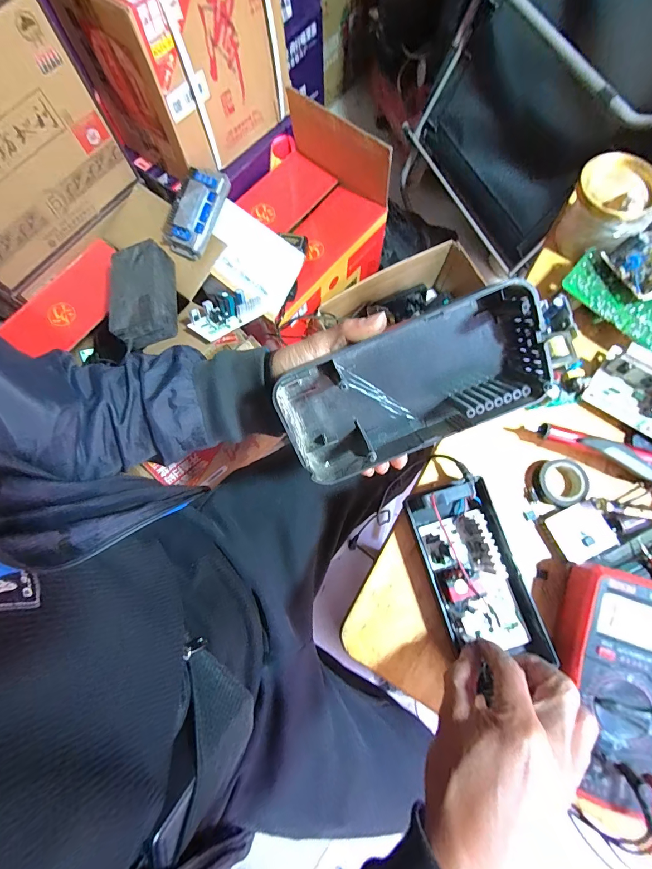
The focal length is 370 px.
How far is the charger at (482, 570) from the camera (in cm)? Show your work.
Edge pixels: (472, 476), (552, 664)
Actual size ≈ 19.5 cm
Size in pixels = sqrt((552 - 472)^2 + (664 - 476)^2) = 204 px
Distance from the camera = focal length * actual size / size in pixels = 370 * 19.5 / 204 = 35.4 cm
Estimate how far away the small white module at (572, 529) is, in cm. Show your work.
Edge pixels: (547, 548), (604, 518)
Actual size ≈ 6.5 cm
Size in pixels = sqrt((604 - 547)^2 + (548 - 518)^2) = 64 px
Distance from the camera = focal length * actual size / size in pixels = 370 * 6.5 / 64 = 37.6 cm
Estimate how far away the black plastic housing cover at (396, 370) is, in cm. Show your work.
Edge pixels: (289, 440), (545, 331)
Actual size ≈ 23.1 cm
Size in pixels = sqrt((545 - 289)^2 + (440 - 331)^2) = 278 px
Distance from the camera = focal length * actual size / size in pixels = 370 * 23.1 / 278 = 30.7 cm
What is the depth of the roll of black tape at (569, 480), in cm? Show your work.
Edge pixels: (531, 484), (589, 484)
Actual size ≈ 6.2 cm
Size in pixels = 589 - 531 = 58 px
Distance from the camera = focal length * actual size / size in pixels = 370 * 6.2 / 58 = 39.6 cm
